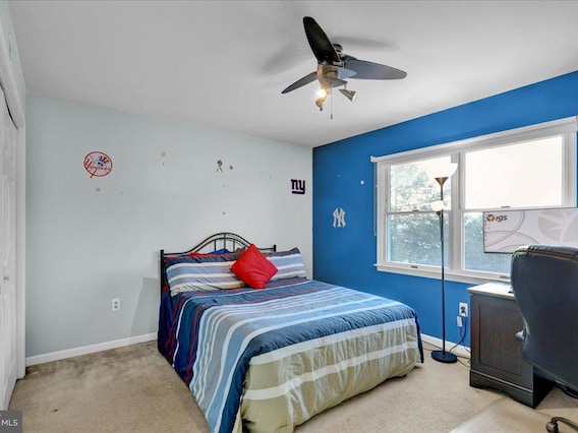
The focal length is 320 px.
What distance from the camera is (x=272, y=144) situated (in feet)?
14.8

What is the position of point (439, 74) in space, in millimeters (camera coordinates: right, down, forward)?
(1196, -1135, 2601)

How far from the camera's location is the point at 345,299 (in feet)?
9.36

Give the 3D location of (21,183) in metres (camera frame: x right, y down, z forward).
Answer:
(-2.18, -0.27, 2.53)

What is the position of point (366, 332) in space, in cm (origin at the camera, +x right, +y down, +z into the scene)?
(57, 85, 237)

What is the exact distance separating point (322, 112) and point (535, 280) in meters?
2.42

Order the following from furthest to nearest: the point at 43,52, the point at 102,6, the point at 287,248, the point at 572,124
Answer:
the point at 287,248 > the point at 572,124 > the point at 43,52 > the point at 102,6

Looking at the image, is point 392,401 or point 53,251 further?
point 53,251

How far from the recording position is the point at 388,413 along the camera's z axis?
2.20 m

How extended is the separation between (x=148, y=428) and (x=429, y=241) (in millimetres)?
3087

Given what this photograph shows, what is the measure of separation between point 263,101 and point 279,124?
2.43 feet

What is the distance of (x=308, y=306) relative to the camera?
103 inches

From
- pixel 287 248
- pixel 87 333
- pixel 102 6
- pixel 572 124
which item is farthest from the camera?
pixel 287 248

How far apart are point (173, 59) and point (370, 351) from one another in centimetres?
258

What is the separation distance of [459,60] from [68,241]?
3.68 meters

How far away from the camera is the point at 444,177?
3074mm

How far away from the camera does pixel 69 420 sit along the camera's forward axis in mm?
2050

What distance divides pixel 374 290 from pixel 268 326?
227 centimetres

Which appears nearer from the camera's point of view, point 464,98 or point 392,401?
point 392,401

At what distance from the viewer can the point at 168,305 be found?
123 inches

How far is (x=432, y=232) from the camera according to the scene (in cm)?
354

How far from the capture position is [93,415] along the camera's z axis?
2.11 m

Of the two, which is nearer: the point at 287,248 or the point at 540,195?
the point at 540,195
